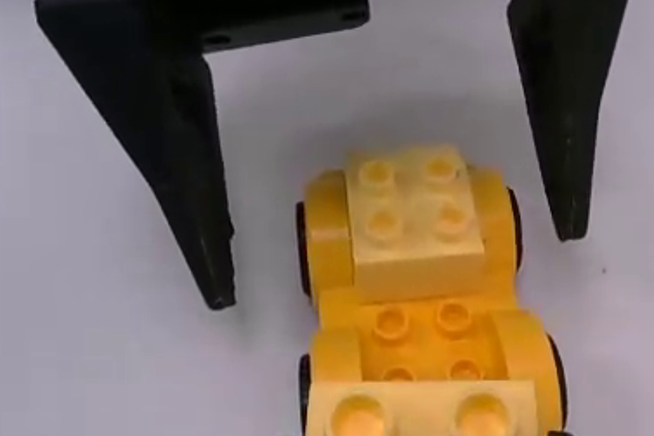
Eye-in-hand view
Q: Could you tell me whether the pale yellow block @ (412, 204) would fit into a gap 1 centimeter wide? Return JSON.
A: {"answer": false}
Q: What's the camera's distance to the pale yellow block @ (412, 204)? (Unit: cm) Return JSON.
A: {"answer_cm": 16.8}
